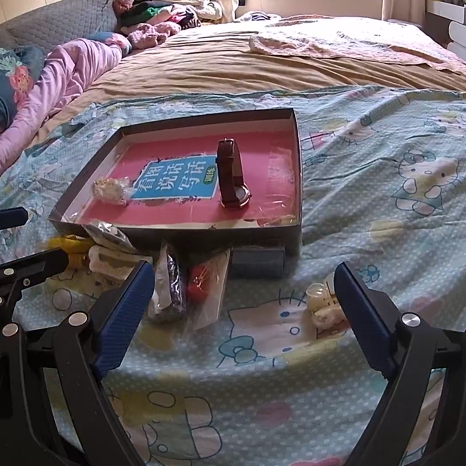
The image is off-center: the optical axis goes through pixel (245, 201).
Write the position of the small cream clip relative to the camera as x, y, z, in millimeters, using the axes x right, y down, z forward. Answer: (61, 81, 181)
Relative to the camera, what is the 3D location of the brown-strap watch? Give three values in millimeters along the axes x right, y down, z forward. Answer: (-12, -19, 256)
